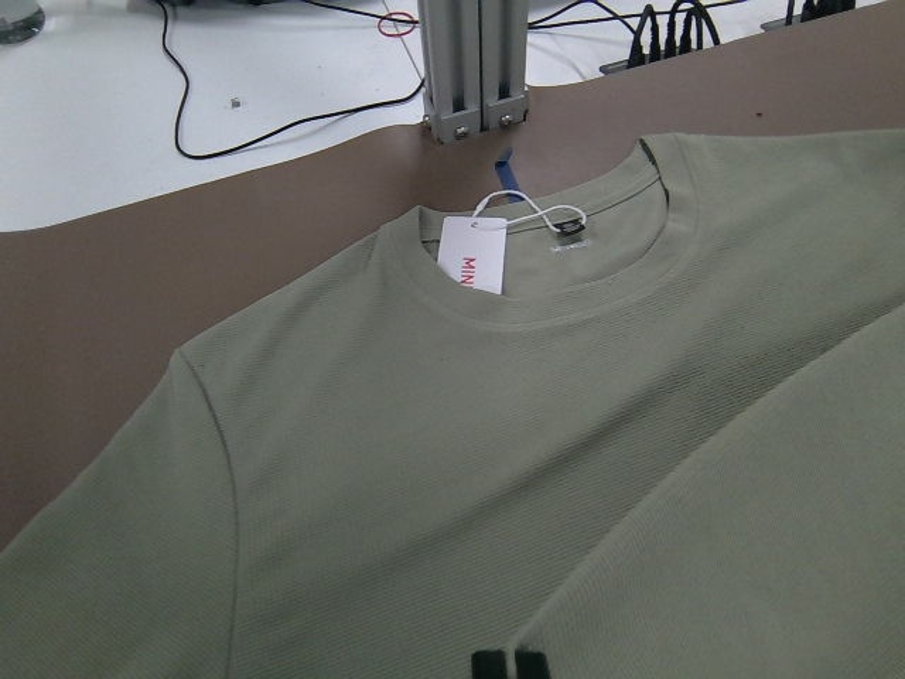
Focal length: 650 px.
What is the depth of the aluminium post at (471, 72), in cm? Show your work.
True size ≈ 6.6 cm
Edge pixels: (424, 72), (525, 72)
Size in the image = 525 - 424 = 101 px
Depth = focal length × true size / size in the image = 650 × 6.6 / 101 = 42.5 cm
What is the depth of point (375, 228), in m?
0.42
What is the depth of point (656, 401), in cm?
34.5
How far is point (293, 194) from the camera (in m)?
0.44
